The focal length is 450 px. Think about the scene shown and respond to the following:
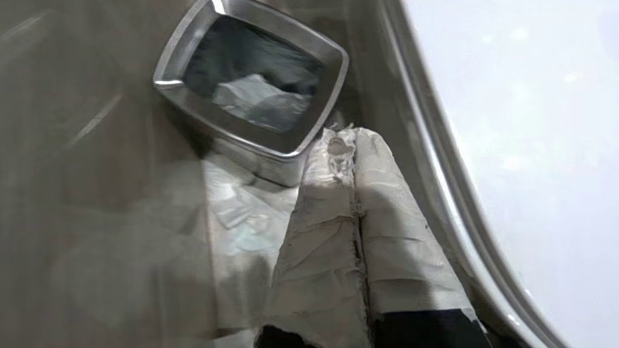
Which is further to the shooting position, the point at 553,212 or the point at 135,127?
the point at 135,127

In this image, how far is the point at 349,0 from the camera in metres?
0.922

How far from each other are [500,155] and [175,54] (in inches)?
16.66

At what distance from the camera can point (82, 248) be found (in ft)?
1.237

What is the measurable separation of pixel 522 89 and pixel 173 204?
0.475 m

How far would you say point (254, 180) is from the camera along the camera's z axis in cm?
84.6

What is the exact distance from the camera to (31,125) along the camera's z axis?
0.325 meters

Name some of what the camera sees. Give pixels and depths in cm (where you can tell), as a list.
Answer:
- bin (305,134)
- toilet lid (551,120): 40.5 cm

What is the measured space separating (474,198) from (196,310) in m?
0.481

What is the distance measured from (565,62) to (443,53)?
0.114m

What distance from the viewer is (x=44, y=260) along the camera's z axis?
0.320 metres

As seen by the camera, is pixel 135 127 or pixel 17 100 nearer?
pixel 17 100

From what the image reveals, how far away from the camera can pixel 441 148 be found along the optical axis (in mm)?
416

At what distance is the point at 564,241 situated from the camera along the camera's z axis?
38.8 centimetres

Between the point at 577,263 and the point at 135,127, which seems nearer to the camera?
the point at 577,263

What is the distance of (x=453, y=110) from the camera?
16.19 inches

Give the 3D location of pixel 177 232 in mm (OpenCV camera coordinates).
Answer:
(-192, 85, 649)

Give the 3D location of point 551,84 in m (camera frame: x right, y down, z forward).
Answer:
(0.227, -0.084, 0.413)
